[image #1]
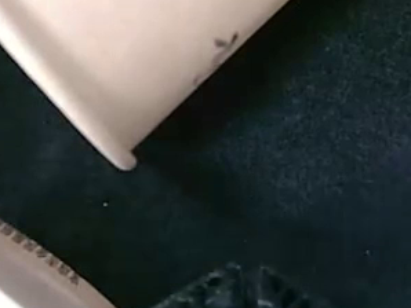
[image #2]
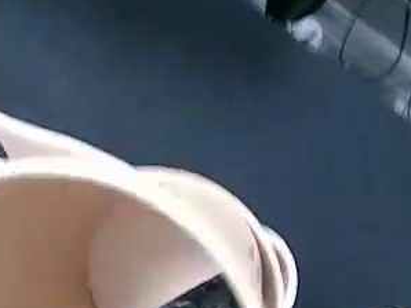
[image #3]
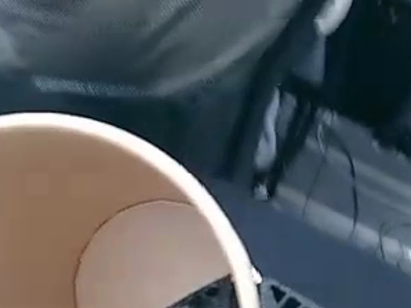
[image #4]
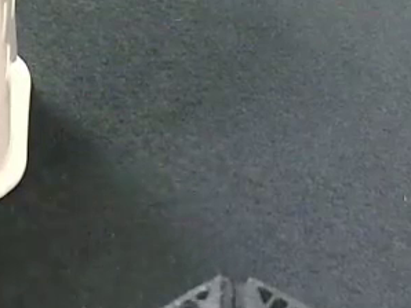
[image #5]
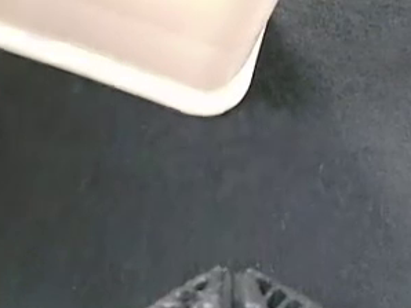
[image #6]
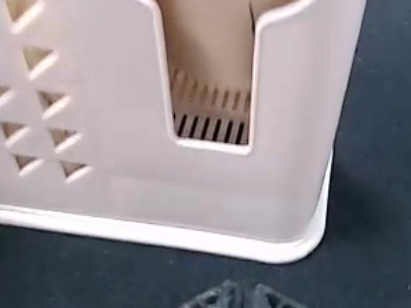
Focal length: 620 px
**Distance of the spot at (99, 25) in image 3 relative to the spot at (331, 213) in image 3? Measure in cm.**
Around 94.8 cm.

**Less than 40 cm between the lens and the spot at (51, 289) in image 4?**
Yes.

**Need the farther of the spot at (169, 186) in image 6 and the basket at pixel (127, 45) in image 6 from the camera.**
The spot at (169, 186) in image 6.

